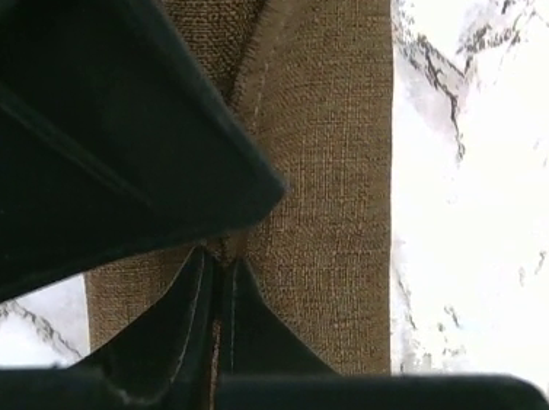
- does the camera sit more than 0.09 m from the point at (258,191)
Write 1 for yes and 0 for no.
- 1
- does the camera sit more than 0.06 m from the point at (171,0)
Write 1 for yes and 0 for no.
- 1
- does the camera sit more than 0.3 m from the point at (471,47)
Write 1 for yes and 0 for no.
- 0
